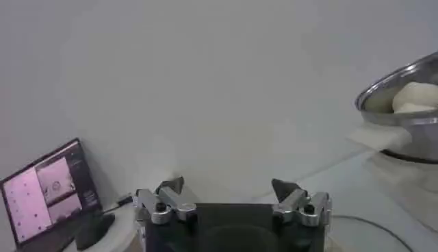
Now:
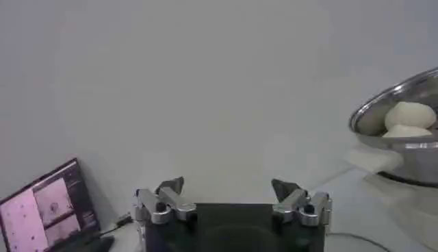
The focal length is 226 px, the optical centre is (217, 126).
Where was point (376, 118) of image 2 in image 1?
[383, 101]
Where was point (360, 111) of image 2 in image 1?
[368, 91]
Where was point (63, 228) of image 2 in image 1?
[66, 206]
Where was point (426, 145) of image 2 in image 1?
[435, 120]
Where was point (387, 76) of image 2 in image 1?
[396, 59]
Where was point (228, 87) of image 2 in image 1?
[232, 69]
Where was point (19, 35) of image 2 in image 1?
[19, 11]
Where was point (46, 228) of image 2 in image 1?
[48, 206]
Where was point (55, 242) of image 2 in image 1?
[58, 219]
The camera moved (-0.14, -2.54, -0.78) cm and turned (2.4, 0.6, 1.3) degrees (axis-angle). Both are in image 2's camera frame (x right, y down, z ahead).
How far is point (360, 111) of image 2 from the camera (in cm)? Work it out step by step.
In image 1: (368, 91)
Lens distortion: small
Corrected for the turn = (368, 91) rotated by (-2.4, -0.6, -1.3) degrees = (363, 98)
Shift in y = 98 - 111 = -13 px
Pixels from centre = 98 - 126 = -28 px
Depth = (focal length × move down - pixels from centre × move ahead) / shift = (226 × (-2.54) - (-28) × (-0.78)) / (-13) = (-574.04 - 21.84) / (-13) = -595.88 / (-13) = 45.8 cm
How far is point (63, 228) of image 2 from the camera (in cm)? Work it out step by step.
In image 1: (66, 206)
Lens distortion: small
Corrected for the turn = (66, 206) rotated by (-2.4, -0.6, -1.3) degrees = (62, 221)
Shift in y = 221 - 228 = -7 px, too small to triangulate
Depth ≈ 75.3 cm
